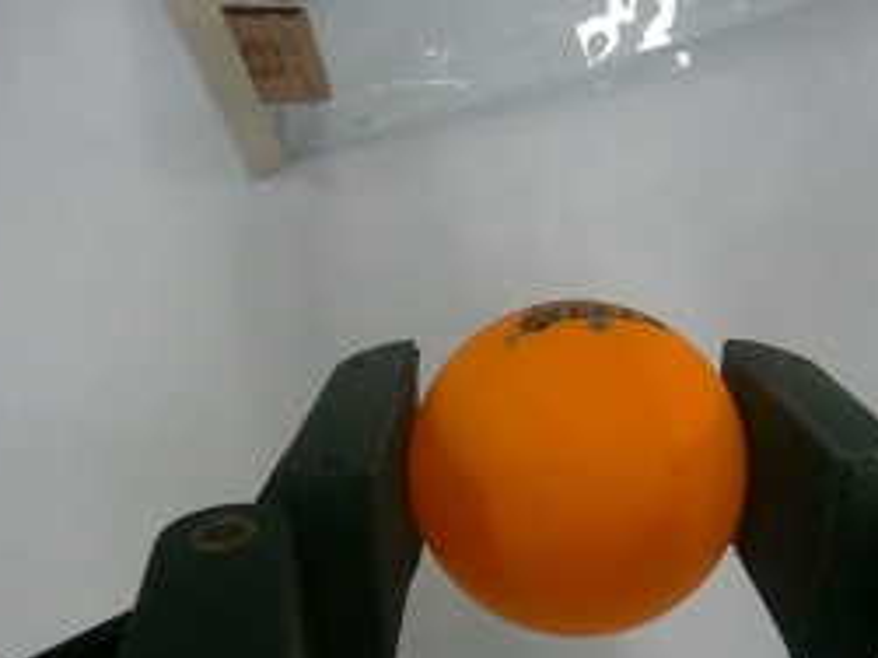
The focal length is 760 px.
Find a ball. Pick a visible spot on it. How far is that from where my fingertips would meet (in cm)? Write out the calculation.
Where the fingertips would meet: at (576, 464), depth ≈ 11.2 cm
Ball: at (575, 442), depth ≈ 8.7 cm
Ahead = object depth - fingertip depth = 8.7 - 11.2 = -2.5 cm
Right of the fingertips ≈ -0.2 cm
Down from the fingertips ≈ -0.4 cm
Total distance = sqrt(ahead^2 + right^2 + down^2) = sqrt((-2.5)^2 + (-0.2)^2 + (-0.4)^2) = 2.5 cm
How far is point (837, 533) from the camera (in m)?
0.077
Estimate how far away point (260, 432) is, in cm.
21.1
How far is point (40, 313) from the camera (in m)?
0.219
